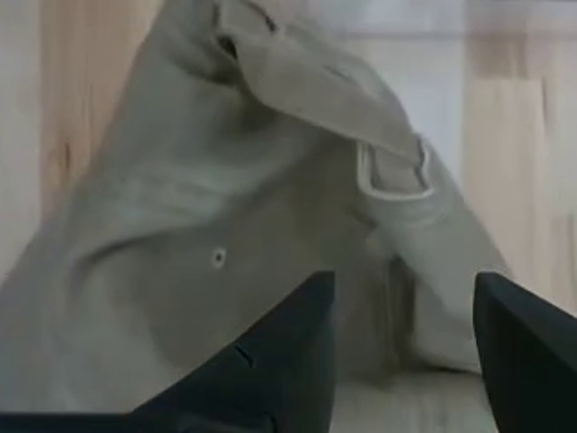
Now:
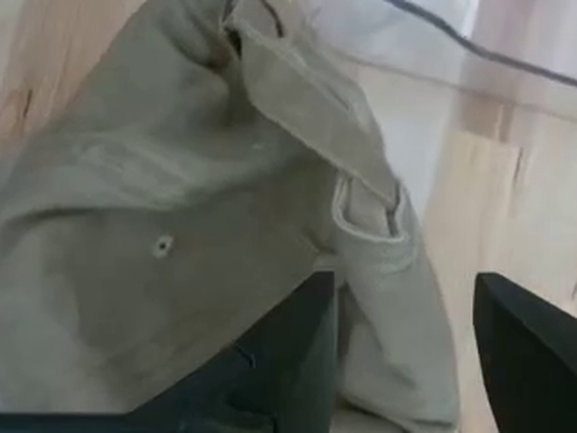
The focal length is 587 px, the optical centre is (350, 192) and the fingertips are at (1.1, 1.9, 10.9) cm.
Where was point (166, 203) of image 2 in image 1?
[209, 216]
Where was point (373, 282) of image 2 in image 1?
[413, 240]
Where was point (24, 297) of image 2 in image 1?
[103, 330]
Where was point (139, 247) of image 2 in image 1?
[196, 263]
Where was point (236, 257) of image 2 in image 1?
[288, 252]
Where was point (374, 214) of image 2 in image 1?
[402, 175]
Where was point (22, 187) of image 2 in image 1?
[77, 233]
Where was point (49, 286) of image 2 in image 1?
[122, 316]
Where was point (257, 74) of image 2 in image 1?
[257, 73]
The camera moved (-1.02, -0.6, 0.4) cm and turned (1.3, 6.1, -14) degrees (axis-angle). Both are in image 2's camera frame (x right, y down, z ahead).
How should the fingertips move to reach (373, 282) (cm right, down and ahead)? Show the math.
Same point in image 1: (413, 240)
Lens distortion: small
With the camera's turn undone = (413, 240) rotated by (-1.3, -6.1, 14) degrees = (336, 259)
Shift in x = 336 − 373 = -37 px
Pixels from centre = 336 − 350 = -14 px
Depth = (focal length × move right − pixels from centre × move ahead) / shift = (587 × (-1.02) − (-14) × 0.4) / (-37) = (-598.74 − (-5.6)) / (-37) = -593.14 / (-37) = 16.0 cm
Right of the camera = (x − centre x) × depth / focal length = (373 − 350) × 16.0 / 587 = 0.6 cm
Down from the camera = (y − centre y) × depth / focal length = (282 − 192) × 16.0 / 587 = 2.5 cm
Offset = (right, down, depth) − fingertips = (0.6, 2.5, 16.0) − (1.1, 1.9, 10.9) = (-0.5, 0.6, 5.1) cm
Between the fingers? no
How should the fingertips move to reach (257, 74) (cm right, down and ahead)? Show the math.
Same point in image 1: (257, 73)
Lens distortion: small
With the camera's turn undone = (257, 73) rotated by (-1.3, -6.1, 14) degrees = (224, 58)
Shift in x = 224 − 257 = -33 px
Pixels from centre = 224 − 350 = -126 px
Depth = (focal length × move right − pixels from centre × move ahead) / shift = (587 × (-1.02) − (-126) × 0.4) / (-33) = (-598.74 − (-50.4)) / (-33) = -548.34 / (-33) = 16.6 cm
Right of the camera = (x − centre x) × depth / focal length = (257 − 350) × 16.6 / 587 = -2.6 cm
Down from the camera = (y − centre y) × depth / focal length = (74 − 192) × 16.6 / 587 = -3.3 cm
Offset = (right, down, depth) − fingertips = (-2.6, -3.3, 16.6) − (1.1, 1.9, 10.9) = (-3.7, -5.2, 5.7) cm
Between the fingers? no
